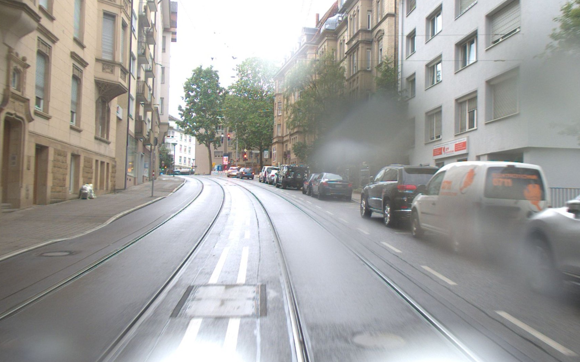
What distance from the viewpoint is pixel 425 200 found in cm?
1304

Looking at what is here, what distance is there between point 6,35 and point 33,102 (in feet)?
10.2

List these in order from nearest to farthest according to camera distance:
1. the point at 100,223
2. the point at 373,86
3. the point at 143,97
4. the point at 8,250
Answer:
the point at 8,250, the point at 100,223, the point at 143,97, the point at 373,86

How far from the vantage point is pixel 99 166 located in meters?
27.6

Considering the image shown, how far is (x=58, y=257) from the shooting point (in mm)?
10387

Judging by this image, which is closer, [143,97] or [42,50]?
[42,50]

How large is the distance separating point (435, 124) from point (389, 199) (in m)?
18.2

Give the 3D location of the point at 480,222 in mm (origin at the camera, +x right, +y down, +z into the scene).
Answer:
(3581, 740, 10244)

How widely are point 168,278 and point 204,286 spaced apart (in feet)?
2.89

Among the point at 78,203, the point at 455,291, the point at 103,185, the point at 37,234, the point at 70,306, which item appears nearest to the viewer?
the point at 70,306

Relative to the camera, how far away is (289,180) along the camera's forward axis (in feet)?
142

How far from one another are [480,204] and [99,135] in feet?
71.7

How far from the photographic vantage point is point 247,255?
10584 mm

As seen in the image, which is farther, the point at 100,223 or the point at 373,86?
the point at 373,86

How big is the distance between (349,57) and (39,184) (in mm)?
34935

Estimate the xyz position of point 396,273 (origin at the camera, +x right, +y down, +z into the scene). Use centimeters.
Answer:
(165, 138, 856)

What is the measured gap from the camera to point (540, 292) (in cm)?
744

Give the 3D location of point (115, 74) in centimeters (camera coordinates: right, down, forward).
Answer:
(-861, -503, 2750)

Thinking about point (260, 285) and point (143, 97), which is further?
point (143, 97)

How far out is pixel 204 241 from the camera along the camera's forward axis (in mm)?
12842

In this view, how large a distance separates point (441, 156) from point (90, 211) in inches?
766

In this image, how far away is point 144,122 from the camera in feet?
148

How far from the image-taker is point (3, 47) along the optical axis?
16859 mm
